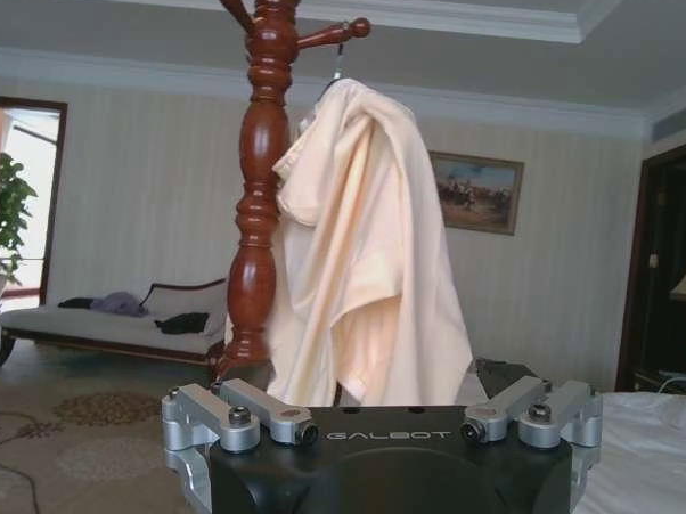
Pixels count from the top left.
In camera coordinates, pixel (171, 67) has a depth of 3.91 m.
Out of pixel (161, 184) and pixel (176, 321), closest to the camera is pixel (176, 321).
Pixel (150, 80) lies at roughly 3.94 m from the camera.
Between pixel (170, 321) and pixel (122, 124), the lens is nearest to pixel (170, 321).
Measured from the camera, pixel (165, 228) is 3.91 m away.
